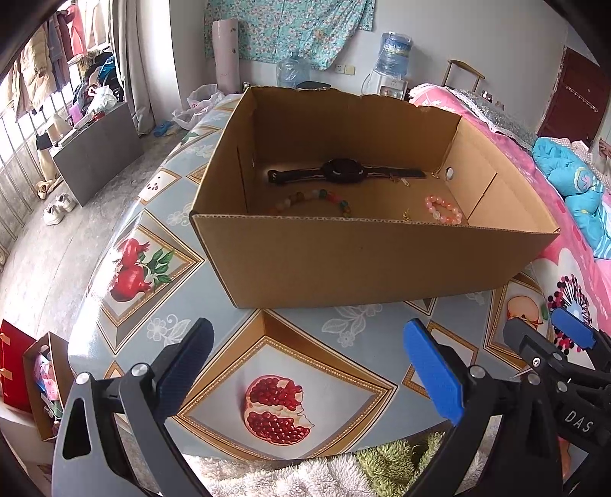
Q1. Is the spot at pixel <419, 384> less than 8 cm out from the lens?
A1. No

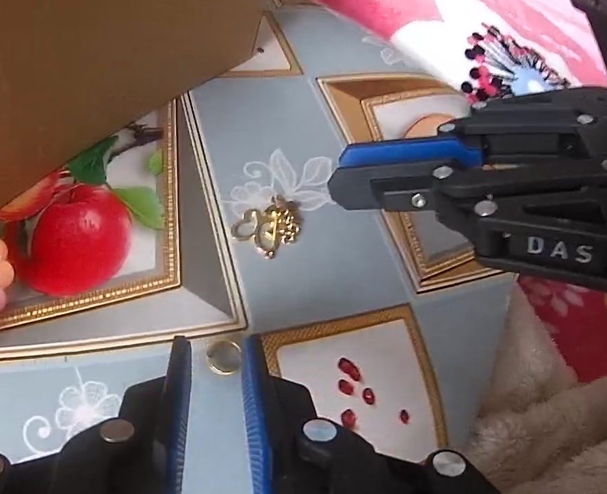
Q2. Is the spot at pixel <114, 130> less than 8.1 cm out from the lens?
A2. No

